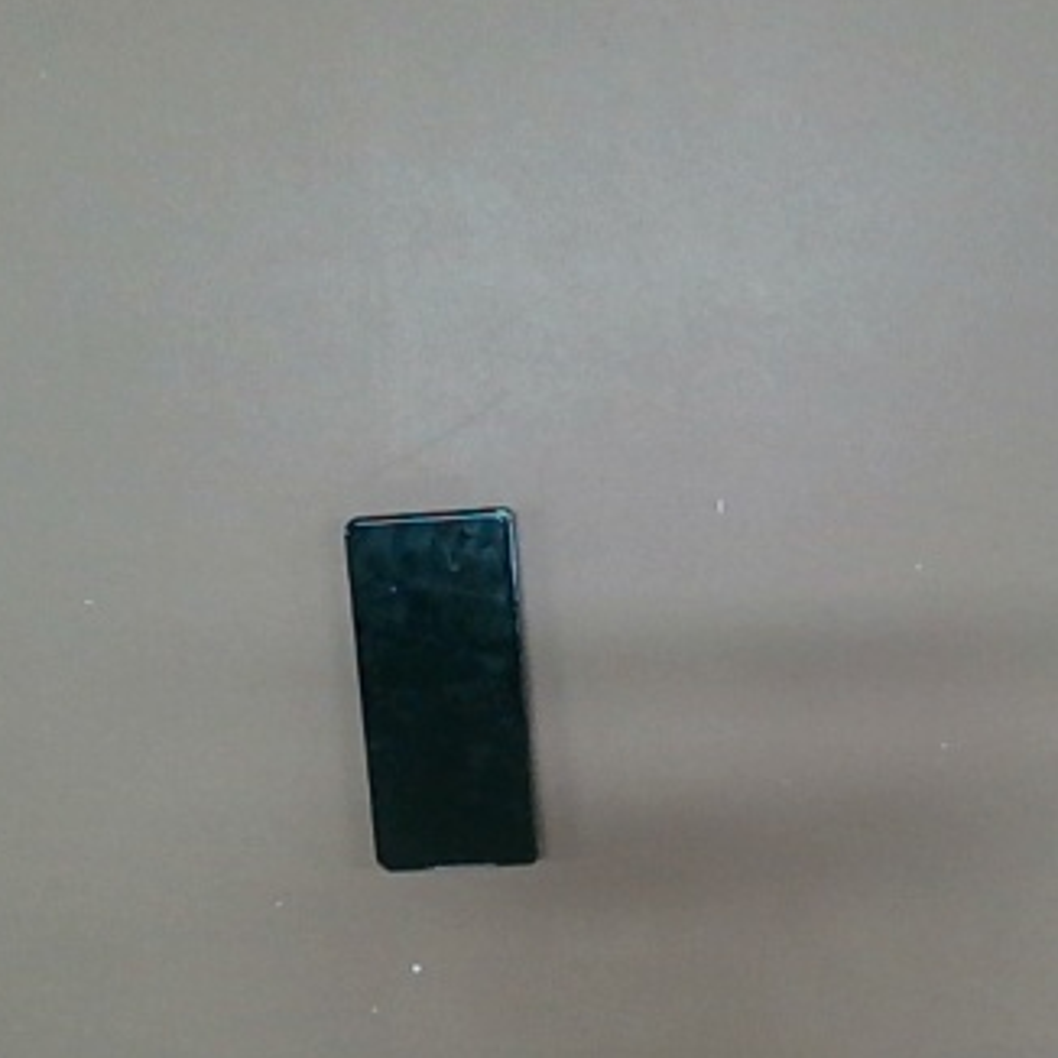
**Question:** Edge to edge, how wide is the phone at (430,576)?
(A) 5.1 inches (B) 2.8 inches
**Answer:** (B) 2.8 inches

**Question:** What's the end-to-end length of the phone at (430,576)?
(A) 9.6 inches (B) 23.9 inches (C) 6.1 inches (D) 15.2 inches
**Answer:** (C) 6.1 inches

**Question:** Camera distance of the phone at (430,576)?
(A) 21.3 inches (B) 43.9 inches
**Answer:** (A) 21.3 inches

